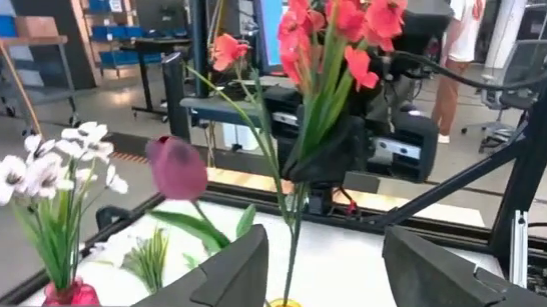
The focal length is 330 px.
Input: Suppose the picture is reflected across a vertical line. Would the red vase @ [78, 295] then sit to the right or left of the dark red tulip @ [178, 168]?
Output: right
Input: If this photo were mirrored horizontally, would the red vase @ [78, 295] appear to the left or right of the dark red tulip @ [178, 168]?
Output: right
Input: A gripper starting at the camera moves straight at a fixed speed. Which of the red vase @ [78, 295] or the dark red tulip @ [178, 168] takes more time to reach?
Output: the red vase
